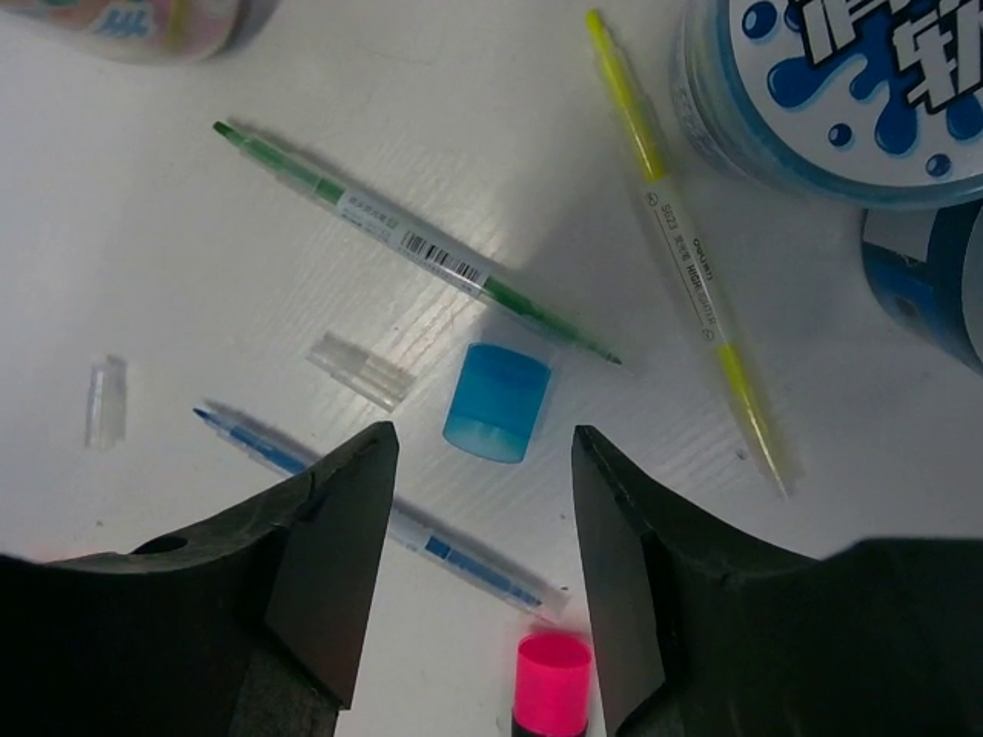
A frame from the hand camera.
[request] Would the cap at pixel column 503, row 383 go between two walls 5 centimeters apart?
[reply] Yes.
